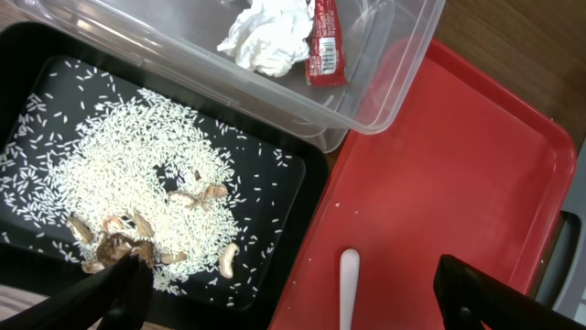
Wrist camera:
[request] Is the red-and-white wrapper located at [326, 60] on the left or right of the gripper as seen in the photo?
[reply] right
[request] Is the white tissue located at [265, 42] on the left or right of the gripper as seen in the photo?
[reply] left
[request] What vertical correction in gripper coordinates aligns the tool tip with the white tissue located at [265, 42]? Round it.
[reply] up: 5 centimetres
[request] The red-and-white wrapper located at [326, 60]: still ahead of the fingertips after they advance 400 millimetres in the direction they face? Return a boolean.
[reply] false
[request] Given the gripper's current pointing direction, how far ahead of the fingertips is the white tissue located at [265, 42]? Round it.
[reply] 21 centimetres
